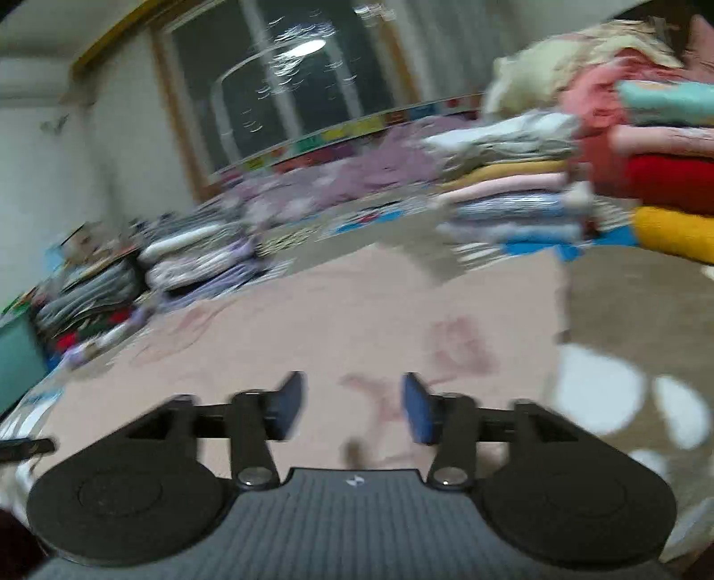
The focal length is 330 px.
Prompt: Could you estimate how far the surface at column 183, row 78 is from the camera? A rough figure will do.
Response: 63 in

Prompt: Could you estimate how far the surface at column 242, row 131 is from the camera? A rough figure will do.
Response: 68 in

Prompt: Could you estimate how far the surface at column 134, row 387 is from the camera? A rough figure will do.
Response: 13 in

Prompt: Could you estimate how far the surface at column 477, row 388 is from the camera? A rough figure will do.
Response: 7 in

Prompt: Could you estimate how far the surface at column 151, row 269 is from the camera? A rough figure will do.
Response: 26 in

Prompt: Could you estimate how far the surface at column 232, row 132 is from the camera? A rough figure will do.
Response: 68 in

